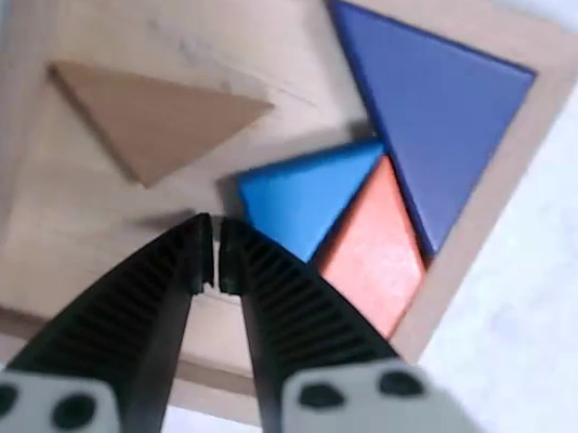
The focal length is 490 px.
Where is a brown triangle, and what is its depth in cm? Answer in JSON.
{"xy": [157, 113], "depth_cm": 10.8}
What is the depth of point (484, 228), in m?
0.116
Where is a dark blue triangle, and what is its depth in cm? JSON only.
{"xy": [437, 97], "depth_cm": 10.7}
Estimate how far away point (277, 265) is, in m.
0.106
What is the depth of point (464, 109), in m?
0.108
